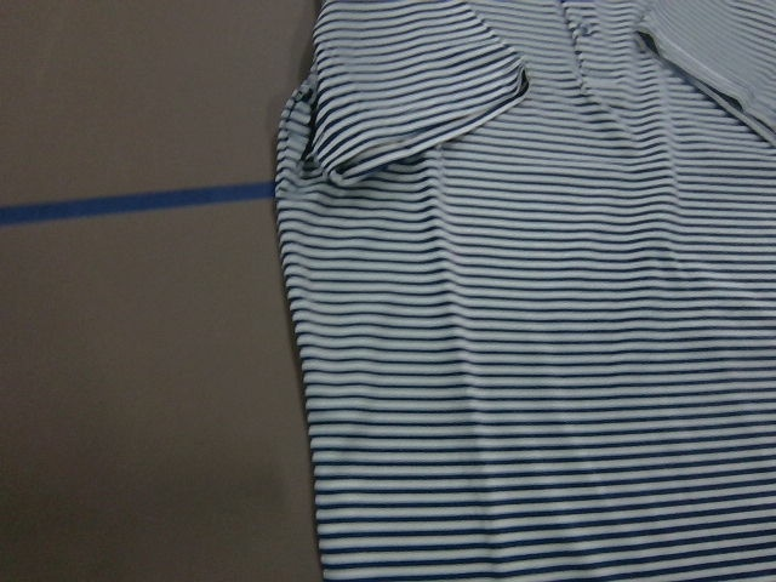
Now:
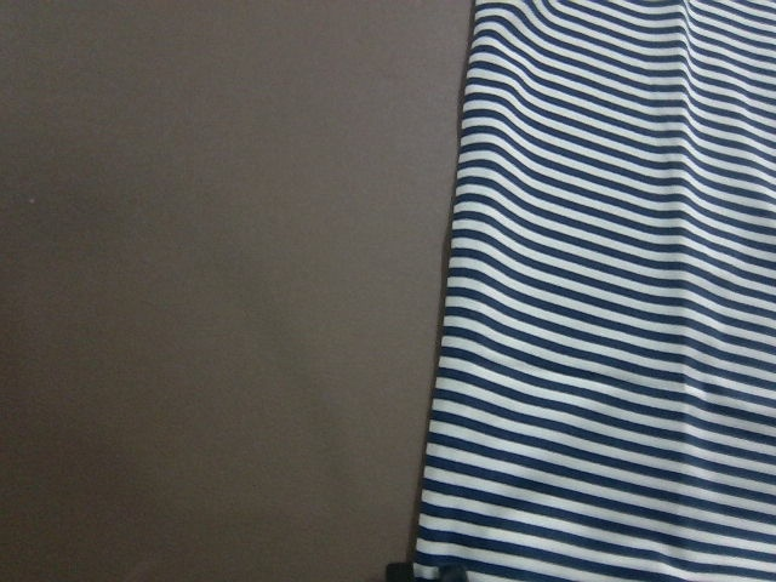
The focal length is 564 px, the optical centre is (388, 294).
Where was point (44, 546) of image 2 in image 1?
out of view
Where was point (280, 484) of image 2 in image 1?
out of view
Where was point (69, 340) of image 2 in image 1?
out of view
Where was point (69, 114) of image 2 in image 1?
out of view
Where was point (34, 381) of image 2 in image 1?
out of view
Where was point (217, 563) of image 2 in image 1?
out of view
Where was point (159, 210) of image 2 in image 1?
out of view
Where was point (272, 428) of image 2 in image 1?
out of view
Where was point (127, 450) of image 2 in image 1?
out of view
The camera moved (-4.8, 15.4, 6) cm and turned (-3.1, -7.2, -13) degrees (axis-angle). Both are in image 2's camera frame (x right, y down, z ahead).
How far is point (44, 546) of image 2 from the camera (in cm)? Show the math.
Match in image 1: out of view, so can't triangulate
Depth ≈ 14.2 cm
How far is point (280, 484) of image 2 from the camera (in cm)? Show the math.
Match in image 1: out of view, so can't triangulate
Depth ≈ 15.6 cm
